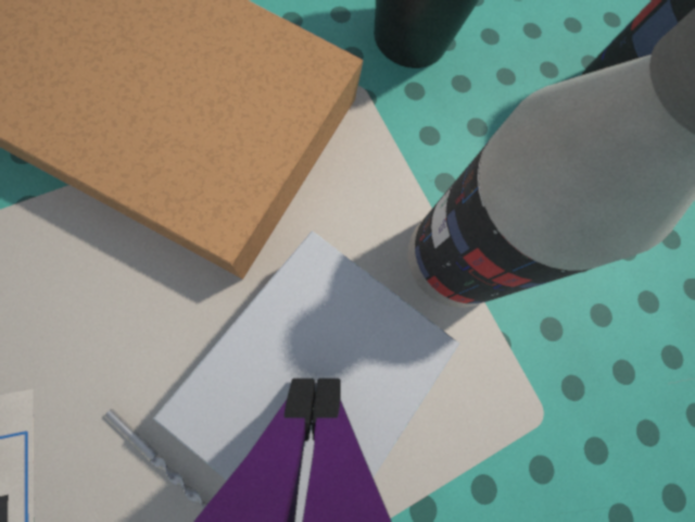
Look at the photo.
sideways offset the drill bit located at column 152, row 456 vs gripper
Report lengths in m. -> Left 0.078 m
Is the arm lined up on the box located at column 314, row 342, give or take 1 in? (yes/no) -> Yes
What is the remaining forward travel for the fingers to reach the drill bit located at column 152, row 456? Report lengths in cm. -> 1.2 cm
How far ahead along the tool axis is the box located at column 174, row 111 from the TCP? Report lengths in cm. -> 5.9 cm
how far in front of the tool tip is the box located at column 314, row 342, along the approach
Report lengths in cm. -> 1.1 cm
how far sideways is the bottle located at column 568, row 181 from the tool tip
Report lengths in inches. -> Right 2.8 in
